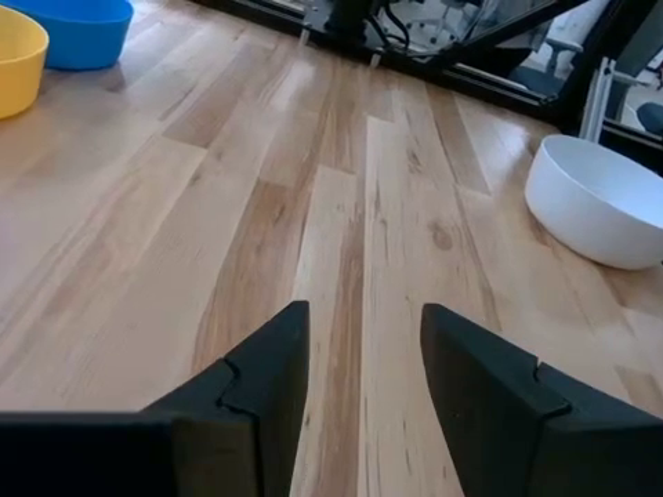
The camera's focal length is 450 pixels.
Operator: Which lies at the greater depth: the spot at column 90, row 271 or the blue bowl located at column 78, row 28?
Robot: The blue bowl located at column 78, row 28
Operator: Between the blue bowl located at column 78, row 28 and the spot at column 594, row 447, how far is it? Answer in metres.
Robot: 0.433 metres
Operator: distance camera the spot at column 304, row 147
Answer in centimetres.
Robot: 41.0 centimetres
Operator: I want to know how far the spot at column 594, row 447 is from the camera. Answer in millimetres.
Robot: 48 millimetres
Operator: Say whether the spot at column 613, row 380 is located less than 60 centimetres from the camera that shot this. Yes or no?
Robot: Yes
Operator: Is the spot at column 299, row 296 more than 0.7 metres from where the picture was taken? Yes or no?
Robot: No
